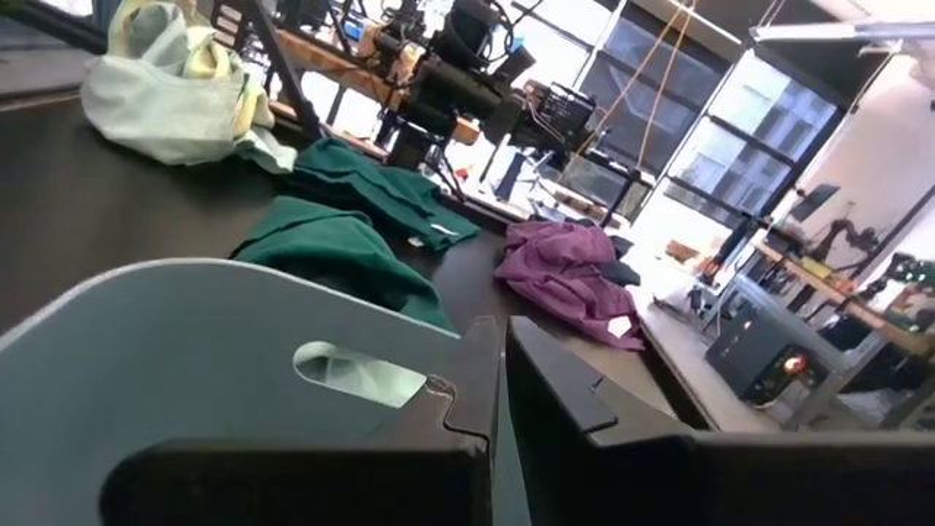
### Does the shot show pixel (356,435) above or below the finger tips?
Pixel (356,435) appears below the finger tips in the shot.

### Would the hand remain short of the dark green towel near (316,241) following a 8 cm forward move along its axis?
yes

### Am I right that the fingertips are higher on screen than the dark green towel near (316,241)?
No.

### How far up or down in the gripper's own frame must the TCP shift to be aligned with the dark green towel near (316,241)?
It's 3.2 cm down.

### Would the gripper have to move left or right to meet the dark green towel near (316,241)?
The answer is left.

